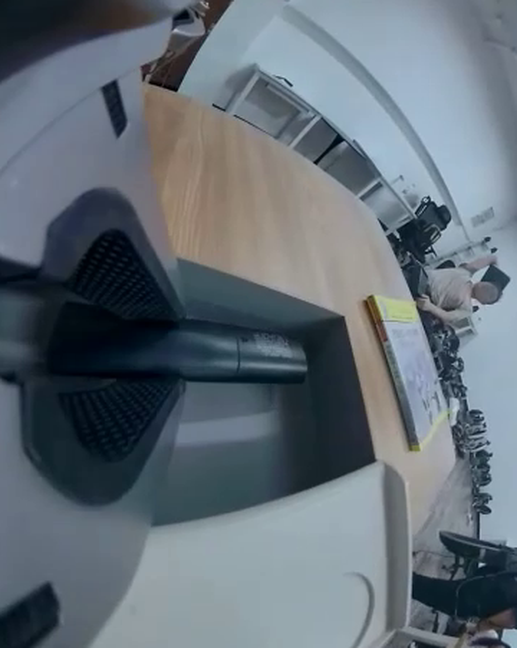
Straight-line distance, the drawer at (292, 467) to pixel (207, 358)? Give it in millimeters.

113mm.

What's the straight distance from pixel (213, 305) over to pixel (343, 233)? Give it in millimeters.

366mm.

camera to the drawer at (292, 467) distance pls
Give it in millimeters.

146mm.

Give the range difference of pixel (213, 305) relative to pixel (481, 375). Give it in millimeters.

-2762mm.

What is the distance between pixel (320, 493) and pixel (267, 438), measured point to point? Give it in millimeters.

69mm.

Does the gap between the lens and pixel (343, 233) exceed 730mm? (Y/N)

N.

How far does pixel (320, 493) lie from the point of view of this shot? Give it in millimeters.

86mm.

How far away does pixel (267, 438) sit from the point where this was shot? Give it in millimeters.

151mm.

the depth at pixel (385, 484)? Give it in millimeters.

103mm.

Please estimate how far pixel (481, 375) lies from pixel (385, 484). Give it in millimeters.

5261mm.

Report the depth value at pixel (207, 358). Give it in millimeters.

114mm.

